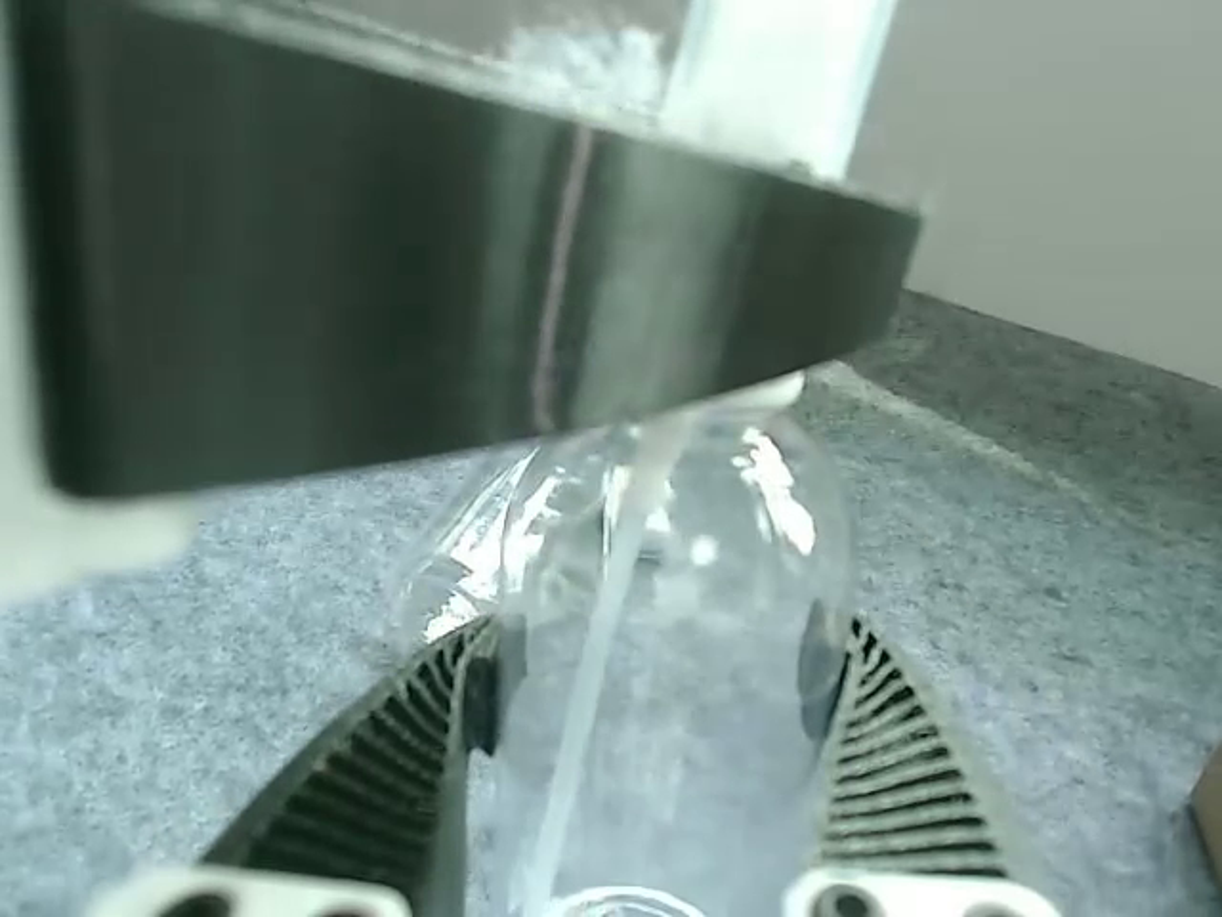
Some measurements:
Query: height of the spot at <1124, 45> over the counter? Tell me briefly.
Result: It's 132 mm up.
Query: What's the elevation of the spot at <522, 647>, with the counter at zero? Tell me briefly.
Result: It's 116 mm up.
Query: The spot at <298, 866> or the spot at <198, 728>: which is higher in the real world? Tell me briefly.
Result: The spot at <298, 866> is higher.
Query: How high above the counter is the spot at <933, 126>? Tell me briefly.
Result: It's 83 mm up.
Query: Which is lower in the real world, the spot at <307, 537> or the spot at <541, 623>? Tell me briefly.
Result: It's the spot at <307, 537>.
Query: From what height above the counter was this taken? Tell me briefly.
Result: It's 202 mm up.
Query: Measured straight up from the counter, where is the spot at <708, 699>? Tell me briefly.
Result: It's 114 mm up.
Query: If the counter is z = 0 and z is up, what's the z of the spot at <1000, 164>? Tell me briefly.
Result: Its height is 73 mm.
